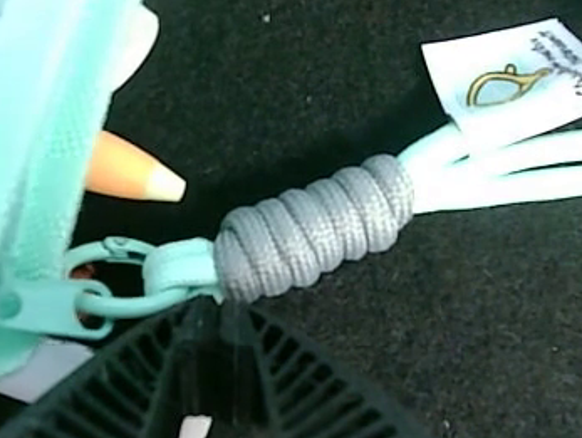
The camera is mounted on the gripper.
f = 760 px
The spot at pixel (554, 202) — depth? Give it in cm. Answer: About 16.9 centimetres
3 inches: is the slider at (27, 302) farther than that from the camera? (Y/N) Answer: Y
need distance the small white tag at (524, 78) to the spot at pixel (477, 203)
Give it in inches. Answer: About 1.2 inches
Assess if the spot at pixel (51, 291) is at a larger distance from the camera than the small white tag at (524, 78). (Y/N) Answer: N
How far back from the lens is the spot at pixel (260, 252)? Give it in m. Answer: About 0.137 metres
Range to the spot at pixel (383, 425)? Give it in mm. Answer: About 100 millimetres
